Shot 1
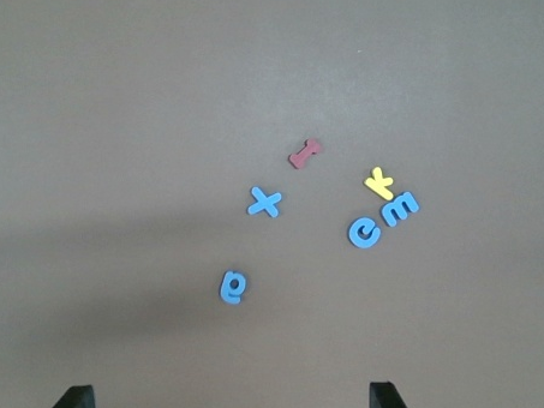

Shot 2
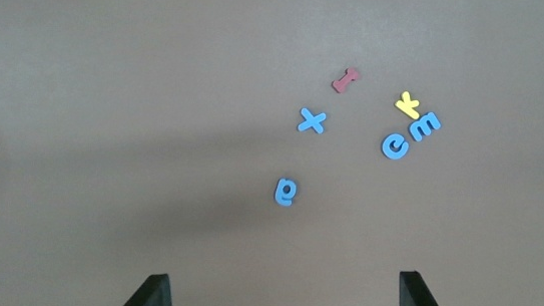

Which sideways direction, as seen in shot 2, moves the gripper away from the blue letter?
left
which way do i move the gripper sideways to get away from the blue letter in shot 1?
left
